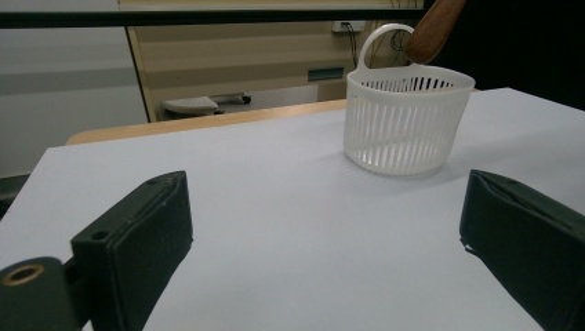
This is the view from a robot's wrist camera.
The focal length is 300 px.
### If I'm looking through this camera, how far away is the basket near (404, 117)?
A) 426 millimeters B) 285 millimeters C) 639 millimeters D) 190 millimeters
B

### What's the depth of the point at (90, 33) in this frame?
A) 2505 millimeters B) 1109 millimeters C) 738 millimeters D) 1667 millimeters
B

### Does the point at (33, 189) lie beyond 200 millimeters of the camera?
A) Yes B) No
A

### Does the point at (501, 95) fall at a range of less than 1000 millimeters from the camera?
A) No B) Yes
B

